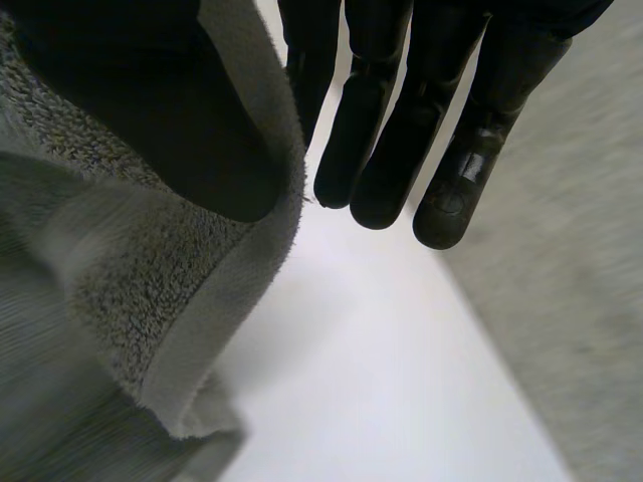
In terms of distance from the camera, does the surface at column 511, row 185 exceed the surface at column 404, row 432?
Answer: yes
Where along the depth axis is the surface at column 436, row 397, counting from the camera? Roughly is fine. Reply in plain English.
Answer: 46 centimetres from the camera.
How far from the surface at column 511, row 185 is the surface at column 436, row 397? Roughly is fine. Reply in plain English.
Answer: I get 31 centimetres.
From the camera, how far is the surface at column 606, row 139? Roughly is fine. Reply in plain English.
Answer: It's roughly 49 centimetres from the lens.
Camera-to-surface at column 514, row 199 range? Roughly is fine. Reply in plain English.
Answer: The surface at column 514, row 199 sits about 56 centimetres away.
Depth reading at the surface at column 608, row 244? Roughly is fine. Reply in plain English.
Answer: It's roughly 50 centimetres from the lens.
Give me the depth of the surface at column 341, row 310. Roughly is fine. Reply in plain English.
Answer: Depth: 44 centimetres.
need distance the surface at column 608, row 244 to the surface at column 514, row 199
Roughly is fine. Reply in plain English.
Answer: Best guess: 12 centimetres.
